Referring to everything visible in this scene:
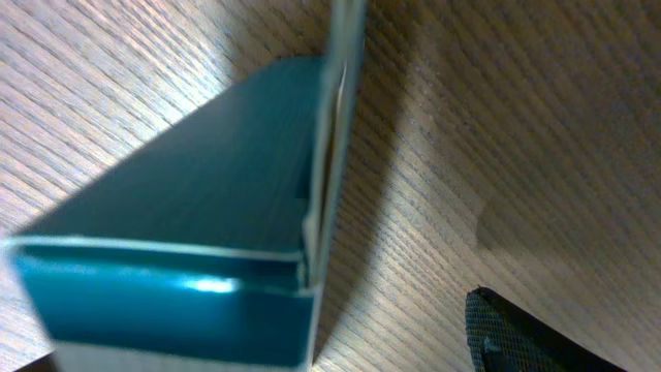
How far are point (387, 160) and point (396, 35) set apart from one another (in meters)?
0.04

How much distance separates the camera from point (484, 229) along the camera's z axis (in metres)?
0.11

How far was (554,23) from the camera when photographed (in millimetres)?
82

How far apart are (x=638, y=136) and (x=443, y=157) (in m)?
0.05

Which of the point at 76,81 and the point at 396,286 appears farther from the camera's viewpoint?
the point at 396,286

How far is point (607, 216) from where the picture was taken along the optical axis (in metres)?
0.11

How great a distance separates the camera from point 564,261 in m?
0.12

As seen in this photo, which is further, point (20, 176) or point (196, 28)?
point (20, 176)

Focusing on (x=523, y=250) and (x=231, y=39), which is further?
(x=523, y=250)

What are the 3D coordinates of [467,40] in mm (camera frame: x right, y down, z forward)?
(34, -37, 85)

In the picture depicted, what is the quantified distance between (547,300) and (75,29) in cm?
17.4

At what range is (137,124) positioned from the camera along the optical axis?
100 mm

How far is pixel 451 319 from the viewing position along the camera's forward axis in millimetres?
131

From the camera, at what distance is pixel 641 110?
0.09 m

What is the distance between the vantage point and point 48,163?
0.11 m

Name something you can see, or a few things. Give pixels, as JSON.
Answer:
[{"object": "box", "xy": [196, 207]}]

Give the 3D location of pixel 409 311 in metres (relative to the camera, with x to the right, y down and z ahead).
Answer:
(0.030, 0.049, 0.131)
